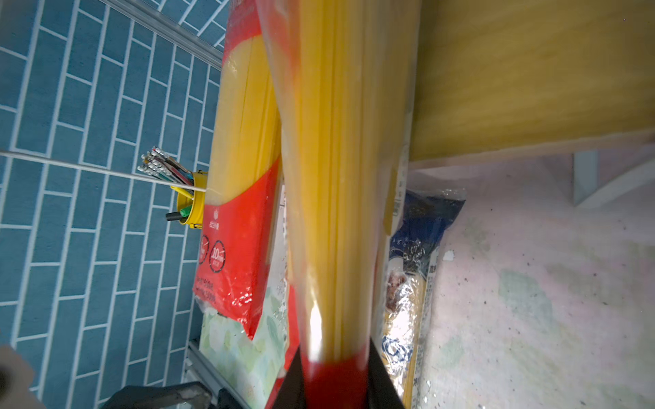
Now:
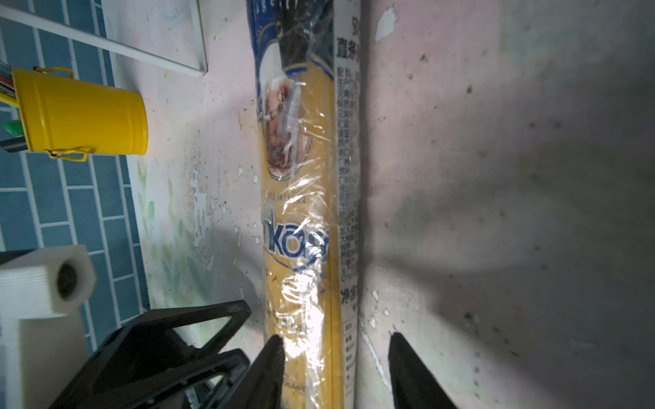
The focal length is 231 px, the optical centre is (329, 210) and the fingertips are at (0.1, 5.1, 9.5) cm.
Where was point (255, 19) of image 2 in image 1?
[392, 242]
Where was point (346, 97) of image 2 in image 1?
[430, 288]
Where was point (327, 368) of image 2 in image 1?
out of view
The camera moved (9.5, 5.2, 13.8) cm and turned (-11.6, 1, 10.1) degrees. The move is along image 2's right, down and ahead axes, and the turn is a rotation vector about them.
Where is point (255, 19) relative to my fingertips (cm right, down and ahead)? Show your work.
Match in image 1: (392, 242)
Lens distortion: small, but non-square pixels can throw off triangulation
Depth by eye ≈ 10.6 cm
Right of the camera ≈ -3.4 cm
Down from the camera ≈ -8.2 cm
From the fingertips = (right, down, depth) - fingertips = (-3.4, -8.2, 10.6) - (0.1, 5.1, 9.5) = (-3.5, -13.3, 1.1) cm
Between the fingers? no
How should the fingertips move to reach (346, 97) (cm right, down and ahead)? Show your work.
Match in image 1: (430, 288)
Lens distortion: small, but non-square pixels can throw off triangulation
Depth by eye ≈ 9.8 cm
Right of the camera ≈ 0.7 cm
Down from the camera ≈ -4.5 cm
From the fingertips = (right, down, depth) - fingertips = (0.7, -4.5, 9.8) - (0.1, 5.1, 9.5) = (0.6, -9.6, 0.3) cm
Between the fingers? no
